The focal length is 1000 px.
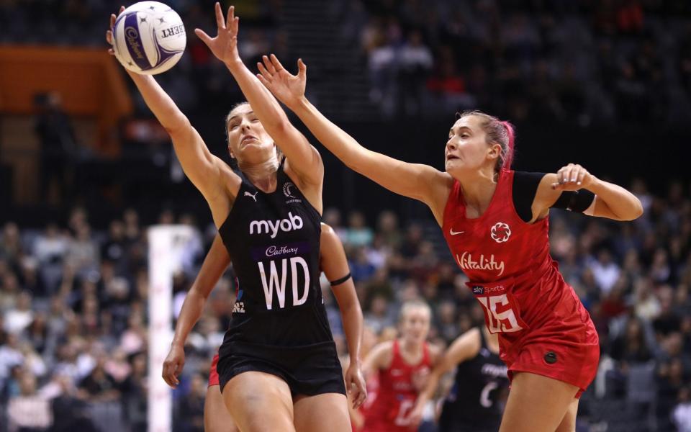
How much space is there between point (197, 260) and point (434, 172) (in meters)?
10.2

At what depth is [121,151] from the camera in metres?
17.1

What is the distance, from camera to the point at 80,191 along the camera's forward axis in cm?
1647

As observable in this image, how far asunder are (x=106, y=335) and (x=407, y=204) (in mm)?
6691

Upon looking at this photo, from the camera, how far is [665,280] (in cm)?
1647

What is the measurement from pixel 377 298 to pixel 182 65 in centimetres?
656

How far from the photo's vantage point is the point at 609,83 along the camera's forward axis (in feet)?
68.5

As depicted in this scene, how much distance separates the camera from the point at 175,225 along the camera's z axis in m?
15.6

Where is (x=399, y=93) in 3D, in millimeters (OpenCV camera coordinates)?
(1001, -2277, 18578)

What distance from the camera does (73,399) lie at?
1141 cm

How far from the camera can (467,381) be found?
8.48 metres

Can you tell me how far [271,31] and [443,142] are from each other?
4584mm

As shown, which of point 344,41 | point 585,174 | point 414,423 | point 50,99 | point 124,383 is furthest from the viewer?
point 344,41

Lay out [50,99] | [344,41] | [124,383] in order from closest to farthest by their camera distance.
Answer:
1. [124,383]
2. [50,99]
3. [344,41]

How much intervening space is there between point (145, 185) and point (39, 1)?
15.8 feet

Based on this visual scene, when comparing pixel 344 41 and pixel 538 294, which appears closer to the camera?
pixel 538 294

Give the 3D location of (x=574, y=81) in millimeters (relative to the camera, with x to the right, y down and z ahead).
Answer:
(4573, -2686, 19922)

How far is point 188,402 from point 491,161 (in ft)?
23.5

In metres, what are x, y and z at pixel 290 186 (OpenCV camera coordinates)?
(-0.29, -0.16, 5.31)

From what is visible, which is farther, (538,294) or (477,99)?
(477,99)

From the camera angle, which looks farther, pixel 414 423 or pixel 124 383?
pixel 124 383

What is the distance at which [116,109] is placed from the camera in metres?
19.0

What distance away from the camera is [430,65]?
758 inches
